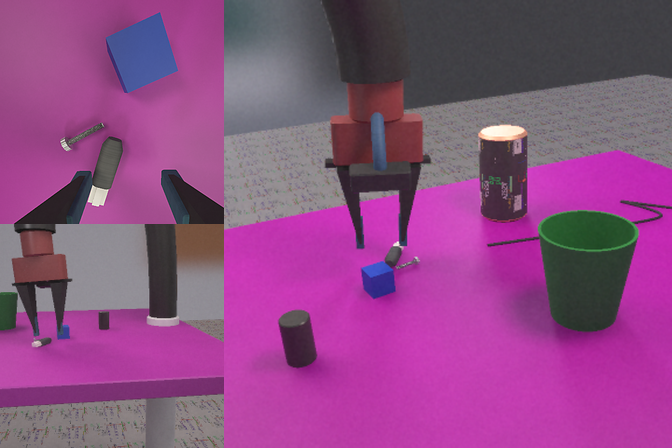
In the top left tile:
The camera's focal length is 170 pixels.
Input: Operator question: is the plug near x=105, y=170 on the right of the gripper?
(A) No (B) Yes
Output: (A)
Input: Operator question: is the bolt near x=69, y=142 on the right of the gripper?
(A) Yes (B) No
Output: (B)
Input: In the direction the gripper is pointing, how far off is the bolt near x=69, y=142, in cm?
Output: 1.3 cm.
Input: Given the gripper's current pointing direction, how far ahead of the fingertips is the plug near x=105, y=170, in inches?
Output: 0.3 in.
